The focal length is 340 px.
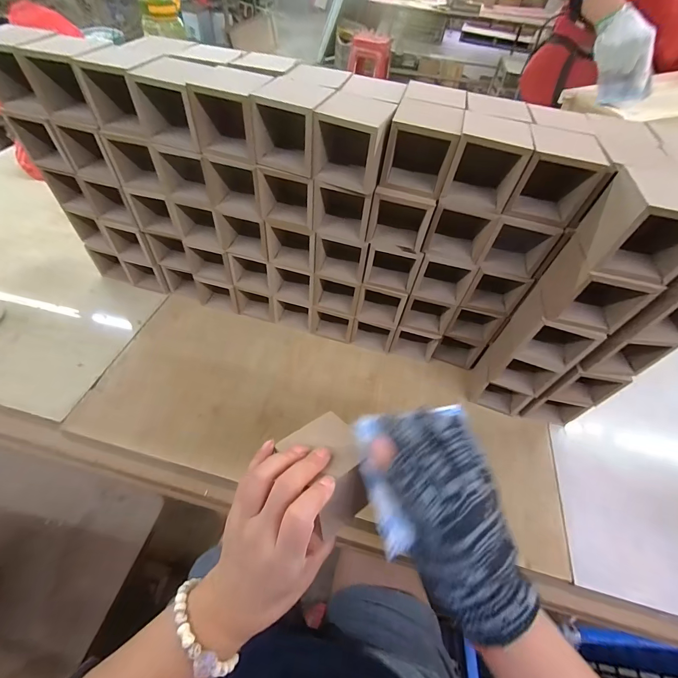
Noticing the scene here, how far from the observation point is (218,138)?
0.356 m

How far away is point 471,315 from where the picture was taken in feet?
1.576

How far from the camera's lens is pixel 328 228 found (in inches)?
15.13

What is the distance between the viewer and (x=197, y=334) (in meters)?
0.497

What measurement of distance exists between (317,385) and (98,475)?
456mm

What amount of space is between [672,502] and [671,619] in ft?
0.433

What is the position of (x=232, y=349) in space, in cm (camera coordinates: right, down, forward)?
(-15.4, 1.5, 48.9)

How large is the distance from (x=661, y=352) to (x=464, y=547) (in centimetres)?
30.7

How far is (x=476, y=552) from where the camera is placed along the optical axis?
0.223 m

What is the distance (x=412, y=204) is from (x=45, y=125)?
41.0cm

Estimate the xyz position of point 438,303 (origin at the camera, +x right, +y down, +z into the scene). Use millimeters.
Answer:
(130, -47, 439)

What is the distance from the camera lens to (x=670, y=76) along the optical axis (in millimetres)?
860

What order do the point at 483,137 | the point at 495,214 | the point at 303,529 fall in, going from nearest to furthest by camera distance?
the point at 303,529, the point at 483,137, the point at 495,214

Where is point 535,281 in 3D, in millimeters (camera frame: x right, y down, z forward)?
(216, -63, 370)

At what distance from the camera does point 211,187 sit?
378mm

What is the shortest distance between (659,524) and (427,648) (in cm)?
31.1

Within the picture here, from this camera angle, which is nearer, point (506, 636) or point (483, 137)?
point (506, 636)

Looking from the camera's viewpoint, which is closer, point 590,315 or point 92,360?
point 590,315

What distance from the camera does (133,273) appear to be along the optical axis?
545mm

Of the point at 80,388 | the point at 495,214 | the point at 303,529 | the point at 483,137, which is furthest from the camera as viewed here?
the point at 80,388

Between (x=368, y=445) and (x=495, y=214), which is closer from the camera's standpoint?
(x=368, y=445)

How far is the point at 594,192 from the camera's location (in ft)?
0.972

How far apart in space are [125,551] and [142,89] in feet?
2.150
